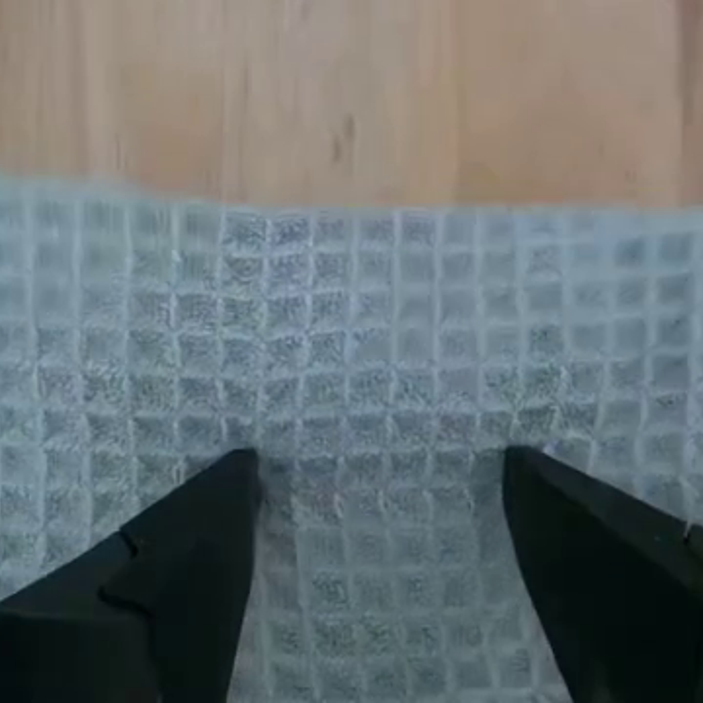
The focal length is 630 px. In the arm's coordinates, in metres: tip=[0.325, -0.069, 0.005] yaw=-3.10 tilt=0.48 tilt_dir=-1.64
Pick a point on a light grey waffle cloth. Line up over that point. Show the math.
Light grey waffle cloth: at (276, 315)
Going straight down, the gripper lands at: (376, 469)
Error right in the picture ≈ -0.017 m
Error up in the picture ≈ 0.026 m
Picture right, in the arm's axes = (cos(yaw), sin(yaw)) = (cos(-3.10), sin(-3.10)) = (-0.999, -0.042)
Picture up, in the arm's axes = (-sin(yaw), cos(yaw)) = (0.042, -0.999)
Move = error right * picture right + error up * picture up = -0.017 * (-0.999, -0.042) + 0.026 * (0.042, -0.999) = (0.018, -0.025) m
Goal = tip + move = (0.325, -0.069) + (0.018, -0.025) = (0.343, -0.094) m
Distance to move = sqrt(0.018^2 + (-0.025)^2) = 0.031 m
Lined up already (within 0.02 m)? 0.031 >= 0.02, so no
